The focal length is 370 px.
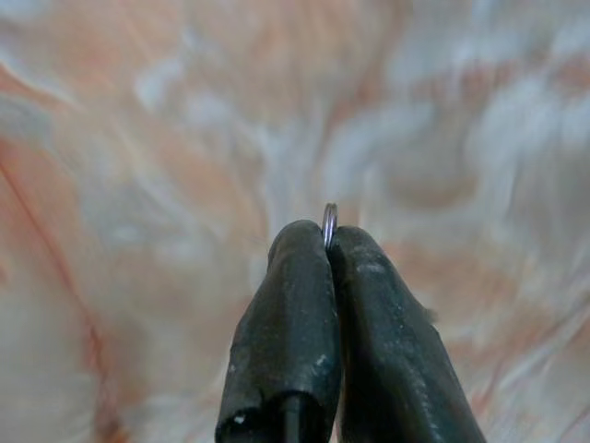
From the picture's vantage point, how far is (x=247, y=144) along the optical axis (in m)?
0.178

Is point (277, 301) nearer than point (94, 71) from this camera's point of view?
Yes

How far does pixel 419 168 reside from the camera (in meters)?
0.214

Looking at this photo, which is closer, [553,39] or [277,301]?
[277,301]

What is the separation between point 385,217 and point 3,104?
0.191 m

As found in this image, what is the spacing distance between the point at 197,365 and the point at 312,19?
0.724 ft

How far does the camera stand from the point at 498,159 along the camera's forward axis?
0.226 m

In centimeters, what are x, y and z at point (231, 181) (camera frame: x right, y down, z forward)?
(-3.2, -1.7, 18.6)

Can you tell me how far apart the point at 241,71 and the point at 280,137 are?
0.120 feet

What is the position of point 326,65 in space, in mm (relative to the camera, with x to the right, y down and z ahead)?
(14, -67, 168)

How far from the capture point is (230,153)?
178 mm

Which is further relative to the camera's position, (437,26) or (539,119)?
(539,119)

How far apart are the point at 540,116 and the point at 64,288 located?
0.282m

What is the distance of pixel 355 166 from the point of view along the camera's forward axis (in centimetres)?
20.2

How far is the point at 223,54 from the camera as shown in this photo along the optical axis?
15.1 cm

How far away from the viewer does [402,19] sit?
0.165 meters

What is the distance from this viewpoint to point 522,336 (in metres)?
0.367

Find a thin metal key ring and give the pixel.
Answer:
[331,215]
